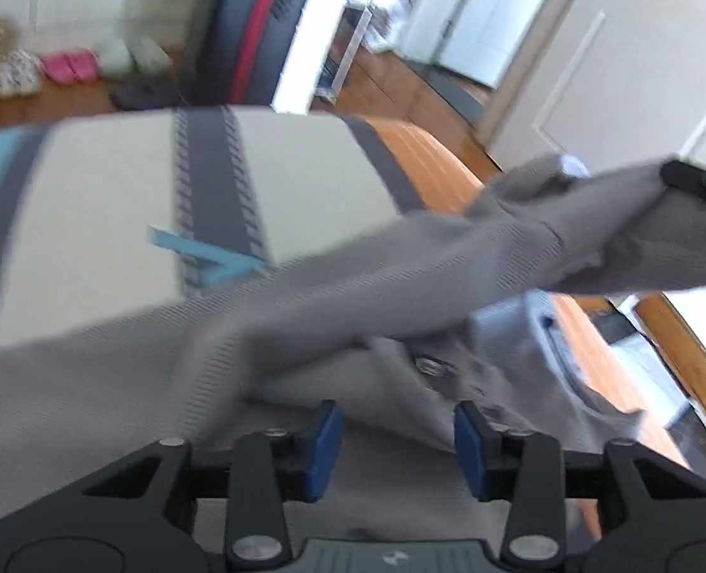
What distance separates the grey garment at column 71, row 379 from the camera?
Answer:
About 8 inches.
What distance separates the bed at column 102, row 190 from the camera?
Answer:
About 12 inches.
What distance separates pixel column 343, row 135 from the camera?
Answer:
About 18 inches.
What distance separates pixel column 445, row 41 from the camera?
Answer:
About 100 inches.
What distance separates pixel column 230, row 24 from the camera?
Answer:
About 33 inches.
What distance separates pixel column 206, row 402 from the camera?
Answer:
About 8 inches.
